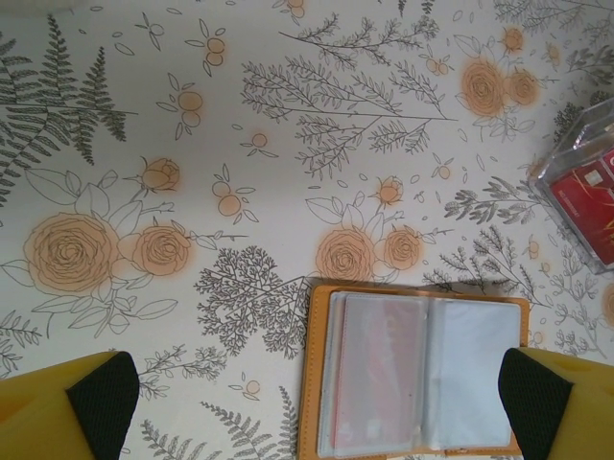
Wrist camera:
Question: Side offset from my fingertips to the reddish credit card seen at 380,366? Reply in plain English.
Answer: About 40 mm to the right, I think.

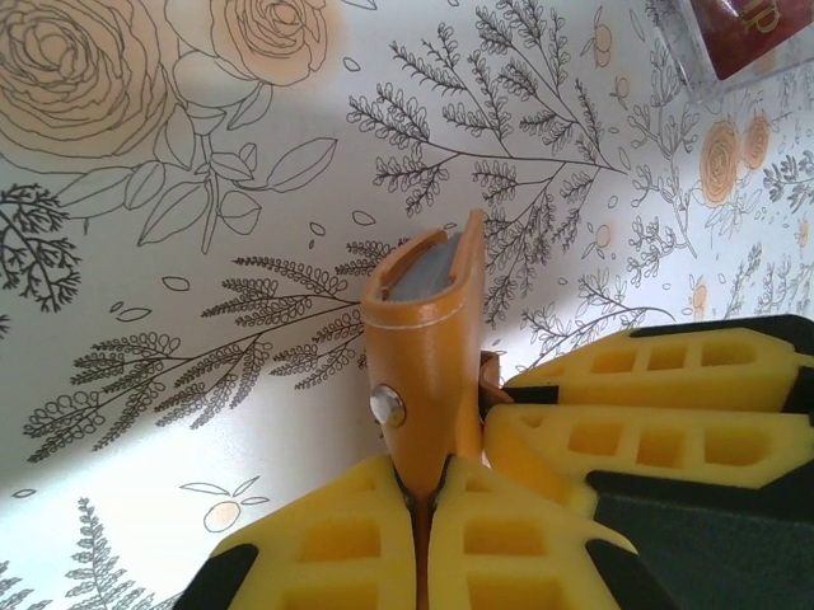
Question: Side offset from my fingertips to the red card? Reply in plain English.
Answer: About 127 mm to the right, I think.

